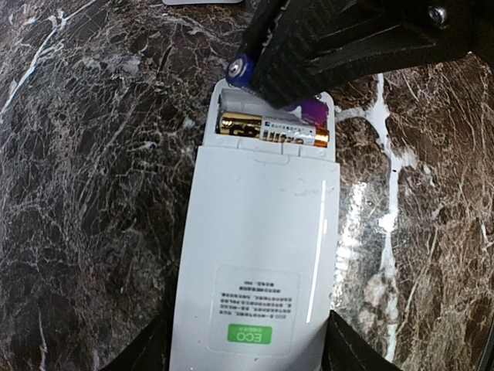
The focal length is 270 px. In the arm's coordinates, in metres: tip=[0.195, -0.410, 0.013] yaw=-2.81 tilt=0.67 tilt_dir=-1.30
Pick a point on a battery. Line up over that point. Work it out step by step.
Battery: at (270, 129)
Spot straight below the gripper: (246, 327)
Gap right in the image ≈ 0.009 m
Gap up in the image ≈ 0.076 m
Image right, in the arm's axes = (cos(yaw), sin(yaw)) = (cos(-2.81), sin(-2.81)) = (-0.946, -0.326)
Image up, in the arm's axes = (-sin(yaw), cos(yaw)) = (0.326, -0.946)
Move = gap right * image right + gap up * image up = 0.009 * (-0.946, -0.326) + 0.076 * (0.326, -0.946) = (0.016, -0.075) m
Target = tip + move = (0.195, -0.410) + (0.016, -0.075) = (0.211, -0.485) m
Distance to move = sqrt(0.016^2 + (-0.075)^2) = 0.077 m
Lined up already (within 0.02 m)? 0.077 >= 0.02, so no
